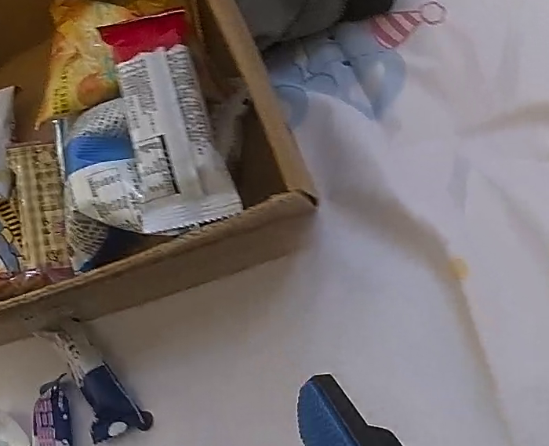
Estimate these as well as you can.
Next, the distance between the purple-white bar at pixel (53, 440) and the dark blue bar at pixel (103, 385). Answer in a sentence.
I'd say 4.3cm.
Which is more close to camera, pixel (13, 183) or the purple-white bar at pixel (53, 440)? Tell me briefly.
the purple-white bar at pixel (53, 440)
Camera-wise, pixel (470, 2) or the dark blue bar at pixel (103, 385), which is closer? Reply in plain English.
The dark blue bar at pixel (103, 385), by the look of it.
